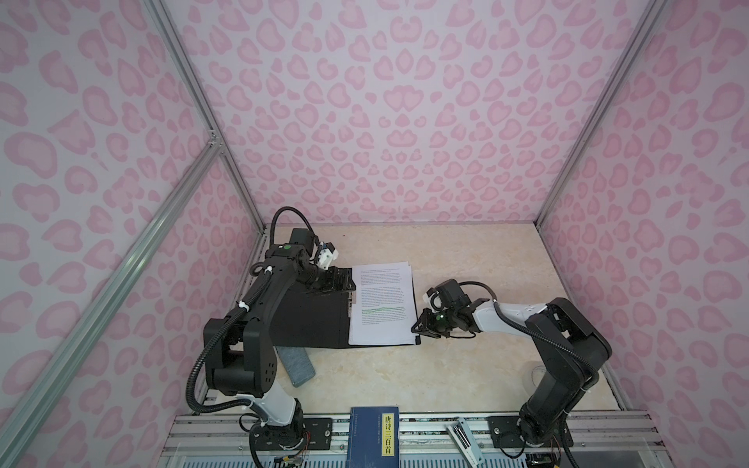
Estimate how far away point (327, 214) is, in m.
1.225
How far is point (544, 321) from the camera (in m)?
0.502
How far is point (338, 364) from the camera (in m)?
0.866
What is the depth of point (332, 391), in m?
0.820
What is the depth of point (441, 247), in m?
1.157
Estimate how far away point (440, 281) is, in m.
1.045
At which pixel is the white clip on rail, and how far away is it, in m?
(458, 428), 0.737 m
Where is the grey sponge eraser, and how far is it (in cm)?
(300, 370), 82.6 cm
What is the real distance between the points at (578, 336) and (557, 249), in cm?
76.9
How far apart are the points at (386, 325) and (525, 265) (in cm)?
58.1
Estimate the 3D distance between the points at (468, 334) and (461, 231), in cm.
44.7
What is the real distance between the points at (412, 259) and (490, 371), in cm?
45.9
